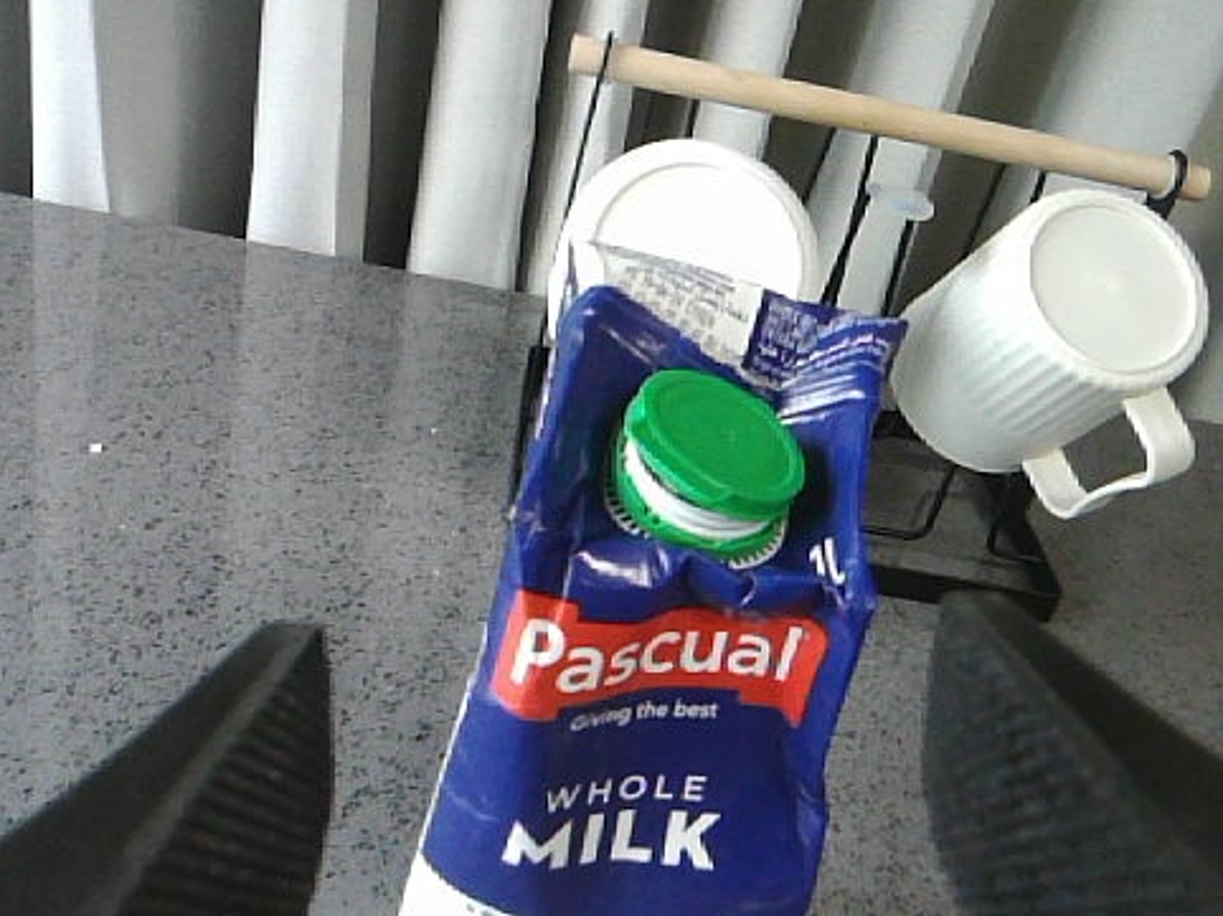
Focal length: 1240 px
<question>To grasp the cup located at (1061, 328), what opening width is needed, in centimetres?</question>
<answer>11.4</answer>
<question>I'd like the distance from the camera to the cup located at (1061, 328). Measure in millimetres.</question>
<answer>416</answer>
